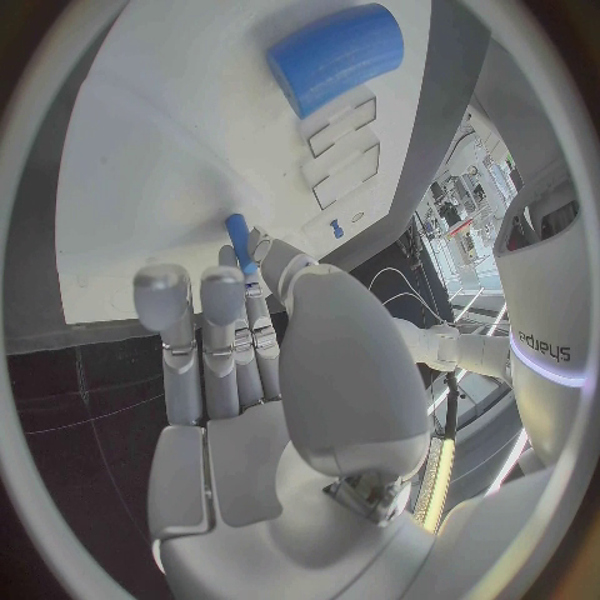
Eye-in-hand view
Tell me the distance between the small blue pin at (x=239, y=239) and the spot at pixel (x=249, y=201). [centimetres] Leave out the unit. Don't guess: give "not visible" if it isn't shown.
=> 3.3
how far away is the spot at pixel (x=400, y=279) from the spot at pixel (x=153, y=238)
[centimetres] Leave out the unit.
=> 82.0
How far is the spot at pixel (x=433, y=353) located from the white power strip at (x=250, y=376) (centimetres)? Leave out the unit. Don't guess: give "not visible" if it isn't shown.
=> not visible
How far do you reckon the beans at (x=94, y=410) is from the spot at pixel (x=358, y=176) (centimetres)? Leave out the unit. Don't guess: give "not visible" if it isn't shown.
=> not visible
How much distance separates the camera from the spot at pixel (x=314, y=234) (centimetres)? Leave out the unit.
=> 24.2
